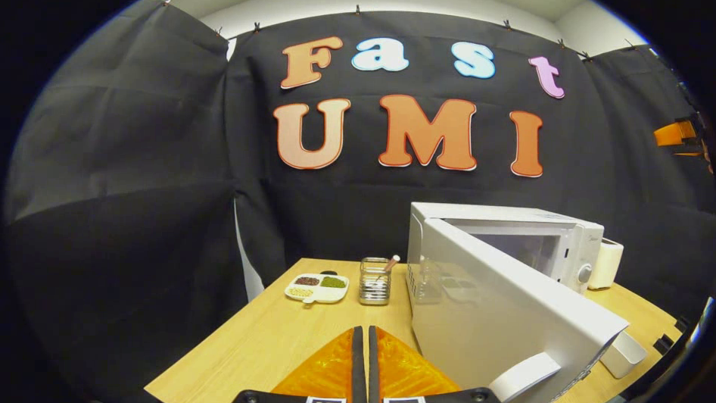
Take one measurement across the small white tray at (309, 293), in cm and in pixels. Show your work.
Physical size ≈ 16.2 cm
Opposite edges: (285, 288), (347, 288)
Size in the image = 347 − 285 = 62 px
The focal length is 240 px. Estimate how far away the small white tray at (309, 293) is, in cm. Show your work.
Depth = focal length × physical size ÷ size in the image = 240 × 16.2 ÷ 62 = 62.7 cm
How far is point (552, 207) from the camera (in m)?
0.787
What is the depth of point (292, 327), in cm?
43.9
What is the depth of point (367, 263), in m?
0.653
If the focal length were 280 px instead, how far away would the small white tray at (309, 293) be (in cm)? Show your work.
Depth = focal length × physical size ÷ size in the image = 280 × 16.2 ÷ 62 = 73.2 cm
